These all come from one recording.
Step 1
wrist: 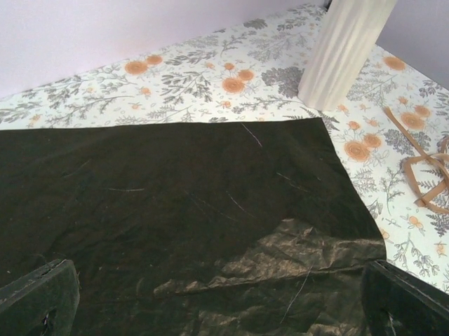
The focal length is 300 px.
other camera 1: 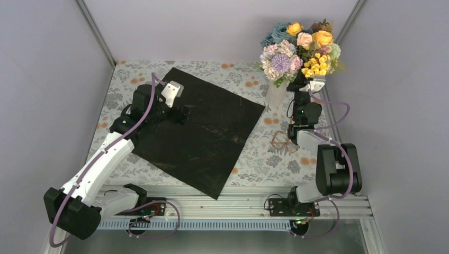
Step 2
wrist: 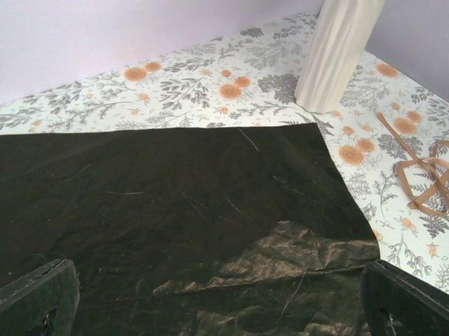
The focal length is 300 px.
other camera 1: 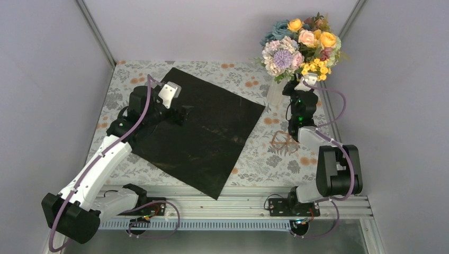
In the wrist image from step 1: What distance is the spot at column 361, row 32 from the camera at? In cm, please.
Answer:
41.6 cm.
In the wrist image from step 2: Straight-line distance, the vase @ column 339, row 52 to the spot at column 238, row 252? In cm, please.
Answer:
Roughly 32.0 cm.
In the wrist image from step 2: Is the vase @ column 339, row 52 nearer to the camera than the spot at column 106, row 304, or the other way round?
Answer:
I'd say the spot at column 106, row 304.
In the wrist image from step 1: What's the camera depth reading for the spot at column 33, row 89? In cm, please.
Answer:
Approximately 49.0 cm.
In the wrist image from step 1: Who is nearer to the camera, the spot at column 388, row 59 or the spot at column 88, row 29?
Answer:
The spot at column 88, row 29, I think.
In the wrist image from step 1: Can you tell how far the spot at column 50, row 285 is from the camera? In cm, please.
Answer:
The spot at column 50, row 285 sits about 7.8 cm away.
